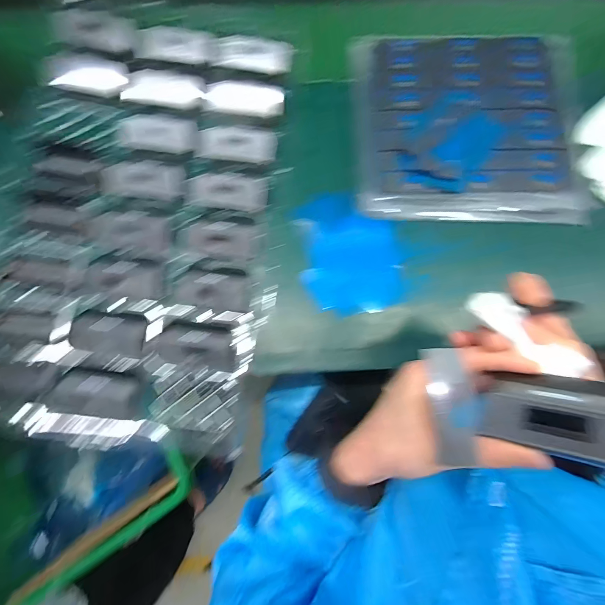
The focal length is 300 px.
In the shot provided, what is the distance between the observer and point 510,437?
0.592 ft

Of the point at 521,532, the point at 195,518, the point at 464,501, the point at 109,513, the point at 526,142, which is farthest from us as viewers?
the point at 195,518

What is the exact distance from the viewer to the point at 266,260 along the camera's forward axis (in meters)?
0.328

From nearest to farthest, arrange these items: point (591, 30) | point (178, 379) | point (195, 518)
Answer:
point (178, 379) < point (591, 30) < point (195, 518)

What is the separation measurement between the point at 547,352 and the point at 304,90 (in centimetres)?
37.5

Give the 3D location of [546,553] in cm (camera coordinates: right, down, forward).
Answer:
(13.7, 14.1, 16.9)

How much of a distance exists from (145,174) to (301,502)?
0.354 metres

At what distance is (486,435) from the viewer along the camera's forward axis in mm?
185

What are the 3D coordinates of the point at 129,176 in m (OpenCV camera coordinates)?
(-0.191, -0.139, 0.334)

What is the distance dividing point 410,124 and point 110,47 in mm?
364

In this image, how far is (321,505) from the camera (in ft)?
0.728

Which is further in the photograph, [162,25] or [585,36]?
[585,36]

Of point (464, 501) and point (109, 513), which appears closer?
point (464, 501)

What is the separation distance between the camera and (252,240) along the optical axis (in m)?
0.325

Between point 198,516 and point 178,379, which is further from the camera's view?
point 198,516

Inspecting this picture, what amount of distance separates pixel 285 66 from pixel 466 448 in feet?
1.408

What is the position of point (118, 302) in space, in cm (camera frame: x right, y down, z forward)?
(-20.2, 0.0, 33.0)

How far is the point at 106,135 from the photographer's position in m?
0.344

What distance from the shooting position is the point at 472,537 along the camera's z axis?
0.594 ft

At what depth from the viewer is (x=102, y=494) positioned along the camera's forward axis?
62.5cm

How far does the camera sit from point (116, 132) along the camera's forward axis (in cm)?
34.6

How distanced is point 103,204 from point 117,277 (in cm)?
8.7

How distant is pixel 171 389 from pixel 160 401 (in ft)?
0.051
